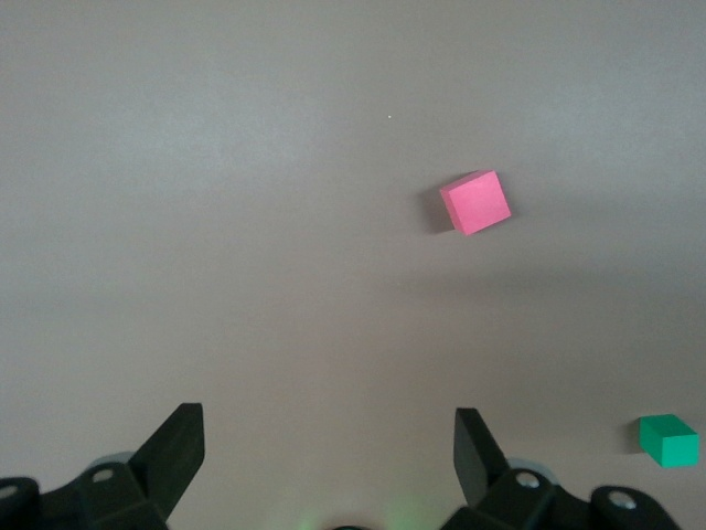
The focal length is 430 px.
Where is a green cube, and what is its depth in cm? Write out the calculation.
Position in the image: (667, 438)
Edges: (669, 414), (669, 466)
Size in the image = 466 - 414 = 52 px
True size ≈ 7.3 cm
Depth = focal length × true size / size in the image = 430 × 7.3 / 52 = 60.4 cm
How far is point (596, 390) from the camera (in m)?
0.63
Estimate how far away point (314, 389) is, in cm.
63.4
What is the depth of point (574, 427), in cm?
64.2
